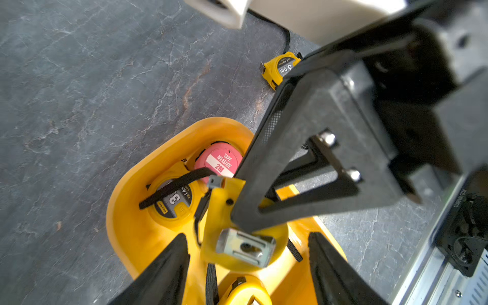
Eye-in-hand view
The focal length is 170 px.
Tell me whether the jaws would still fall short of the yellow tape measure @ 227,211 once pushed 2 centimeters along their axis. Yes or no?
no
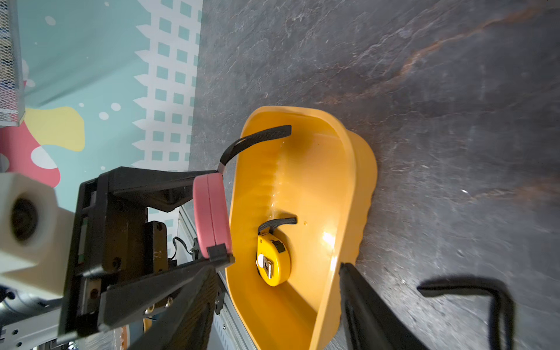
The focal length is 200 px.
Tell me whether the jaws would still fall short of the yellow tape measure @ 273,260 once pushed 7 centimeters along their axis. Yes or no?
yes
